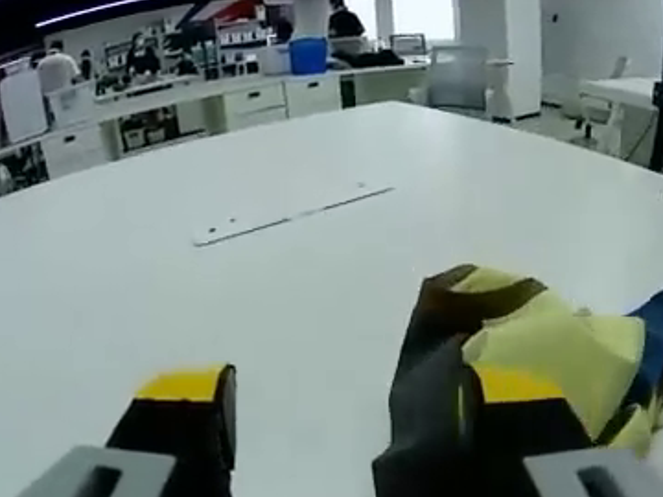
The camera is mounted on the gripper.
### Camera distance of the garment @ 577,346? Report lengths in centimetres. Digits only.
15.8

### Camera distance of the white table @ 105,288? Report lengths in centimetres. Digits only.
39.3

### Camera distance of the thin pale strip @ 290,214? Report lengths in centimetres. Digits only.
52.1

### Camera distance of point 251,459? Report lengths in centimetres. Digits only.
21.6

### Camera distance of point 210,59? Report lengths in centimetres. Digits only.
506.0

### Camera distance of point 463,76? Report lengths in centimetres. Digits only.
261.8

